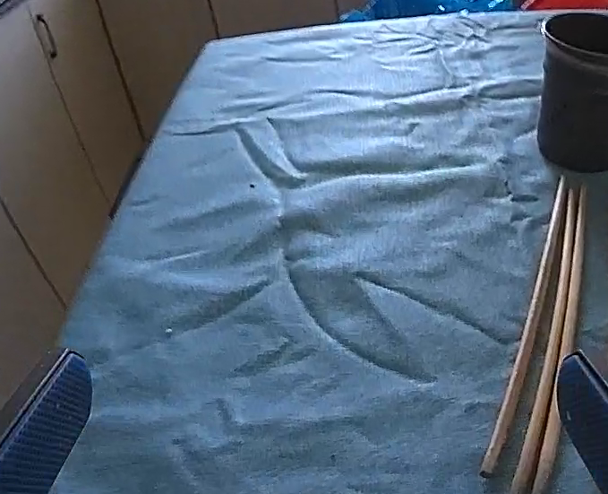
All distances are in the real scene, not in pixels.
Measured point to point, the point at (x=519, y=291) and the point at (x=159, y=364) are 220 mm apart.
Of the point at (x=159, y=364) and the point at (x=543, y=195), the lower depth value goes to the point at (x=159, y=364).
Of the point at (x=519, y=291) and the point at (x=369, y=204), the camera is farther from the point at (x=369, y=204).
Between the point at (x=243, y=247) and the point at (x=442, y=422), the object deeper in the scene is the point at (x=243, y=247).
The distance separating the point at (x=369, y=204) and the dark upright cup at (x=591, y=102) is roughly 178 mm.
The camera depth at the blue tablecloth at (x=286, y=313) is 335 mm.
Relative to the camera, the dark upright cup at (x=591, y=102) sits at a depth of 341 mm.
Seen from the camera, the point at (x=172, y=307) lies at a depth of 350 mm.
